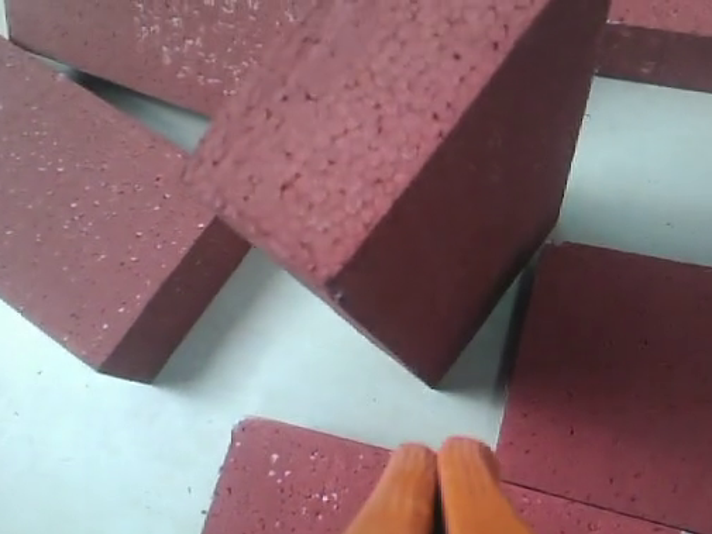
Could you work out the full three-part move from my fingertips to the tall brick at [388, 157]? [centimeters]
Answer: 1.0 cm left, 5.1 cm up, 4.3 cm forward.
